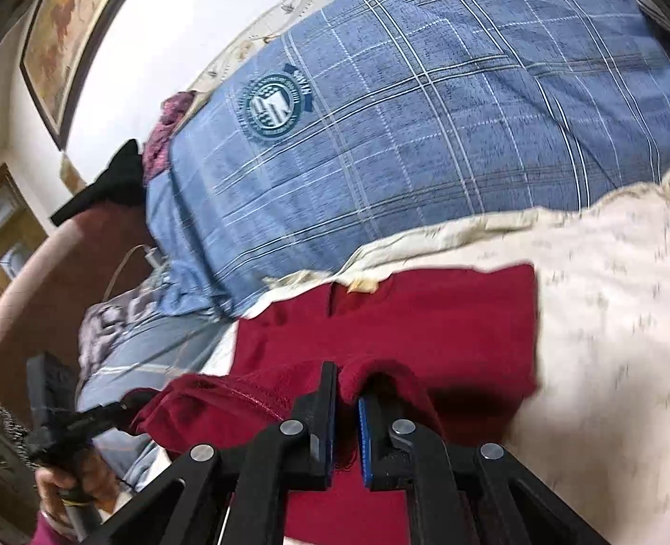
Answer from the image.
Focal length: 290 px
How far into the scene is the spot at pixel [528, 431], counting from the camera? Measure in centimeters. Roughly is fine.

Close to 14 cm.

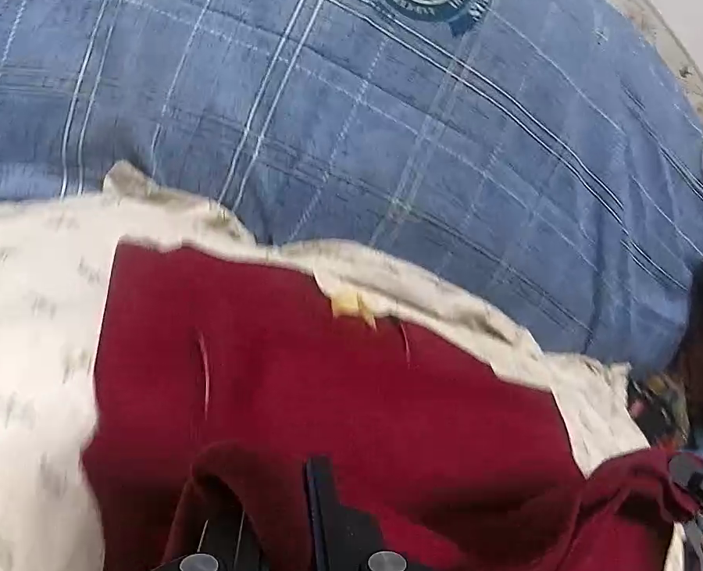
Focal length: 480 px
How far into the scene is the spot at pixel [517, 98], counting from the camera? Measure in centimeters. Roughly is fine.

Close to 49 cm.

